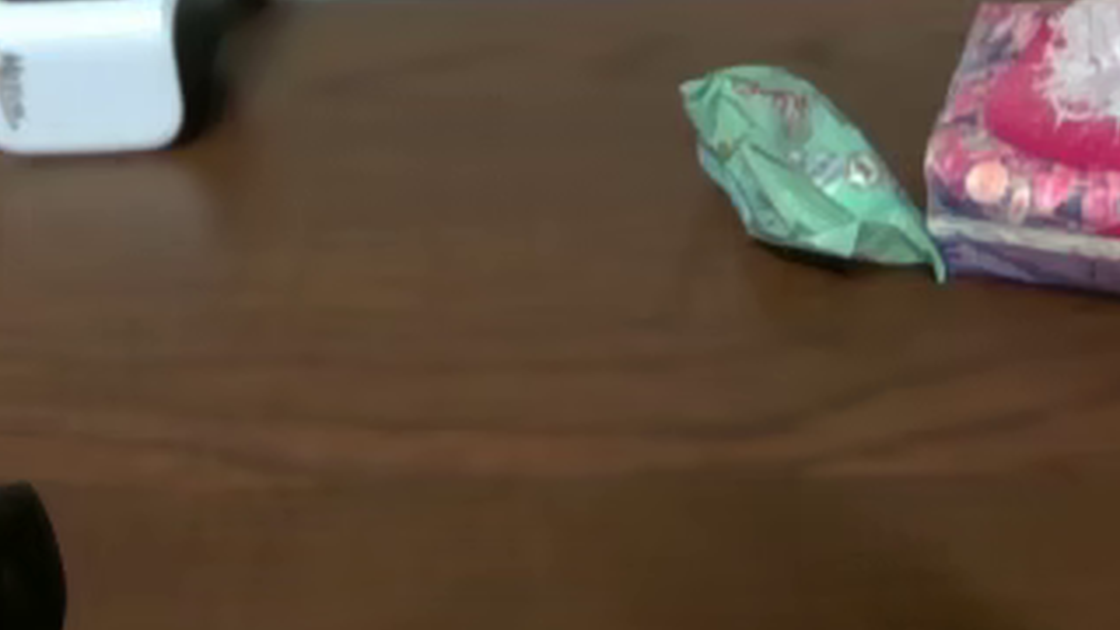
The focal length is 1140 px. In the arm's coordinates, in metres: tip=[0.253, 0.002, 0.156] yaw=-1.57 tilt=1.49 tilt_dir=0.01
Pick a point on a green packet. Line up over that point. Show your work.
Green packet: pixel (803, 176)
Spot straight below the gripper: below the image
Error right in the image: about 0.059 m
Error up in the image: about 0.273 m
Image right, in the arm's axes = (cos(yaw), sin(yaw)) = (cos(-1.57), sin(-1.57)) = (0.001, -1.000)
Image up, in the arm's axes = (-sin(yaw), cos(yaw)) = (1.000, 0.001)
Move = error right * image right + error up * image up = 0.059 * (0.001, -1.000) + 0.273 * (1.000, 0.001) = (0.273, -0.059) m
Target = tip + move = (0.253, 0.002) + (0.273, -0.059) = (0.526, -0.057) m
Length of the move = sqrt(0.273^2 + (-0.059)^2) = 0.279 m
Lined up already (within 0.02 m)? 0.279 >= 0.02, so no
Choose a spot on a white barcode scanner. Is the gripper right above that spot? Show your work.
White barcode scanner: pixel (103, 1)
Spot straight below the gripper: below the image
Error right in the image: about -0.210 m
Error up in the image: about 0.359 m
Image right, in the arm's axes = (cos(yaw), sin(yaw)) = (cos(-1.57), sin(-1.57)) = (0.001, -1.000)
Image up, in the arm's axes = (-sin(yaw), cos(yaw)) = (1.000, 0.001)
Move = error right * image right + error up * image up = -0.210 * (0.001, -1.000) + 0.359 * (1.000, 0.001) = (0.359, 0.210) m
Target = tip + move = (0.253, 0.002) + (0.359, 0.210) = (0.612, 0.212) m
Length of the move = sqrt(0.359^2 + 0.210^2) = 0.416 m
Lined up (within 0.02 m)? 0.416 >= 0.02, so no
